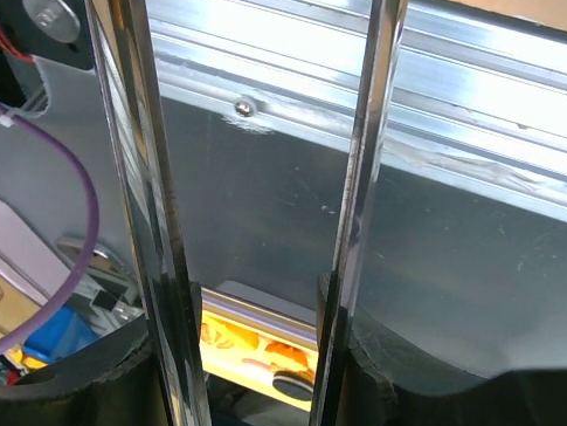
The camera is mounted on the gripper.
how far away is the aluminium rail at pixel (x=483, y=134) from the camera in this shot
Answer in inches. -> The distance between the lens and the aluminium rail at pixel (x=483, y=134) is 8 in.
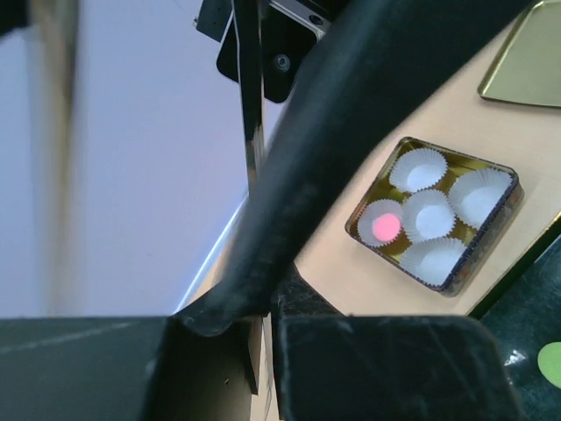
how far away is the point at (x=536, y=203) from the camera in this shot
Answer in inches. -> The distance between the lens and the point at (x=536, y=203) is 16 in.
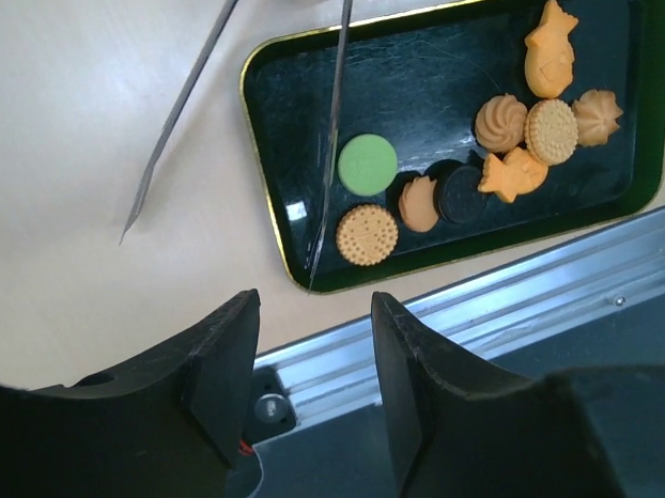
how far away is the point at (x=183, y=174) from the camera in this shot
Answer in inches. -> The distance between the lens and the point at (x=183, y=174) is 12 in.
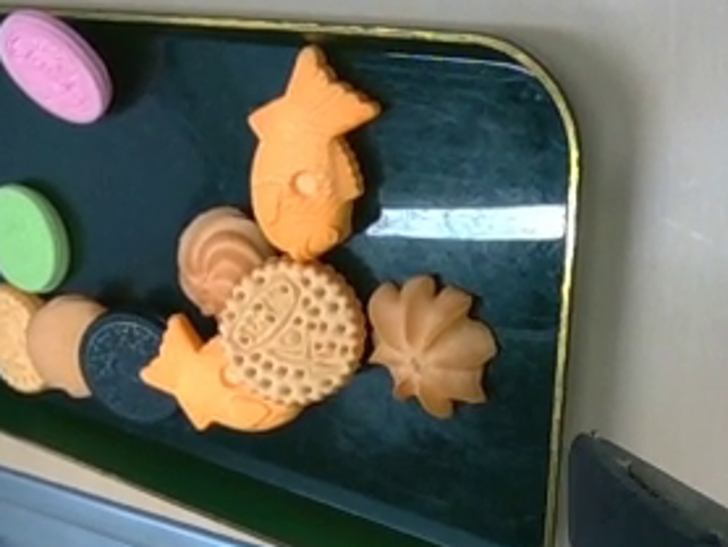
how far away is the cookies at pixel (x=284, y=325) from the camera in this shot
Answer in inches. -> The distance between the lens and the cookies at pixel (x=284, y=325) is 13 in.
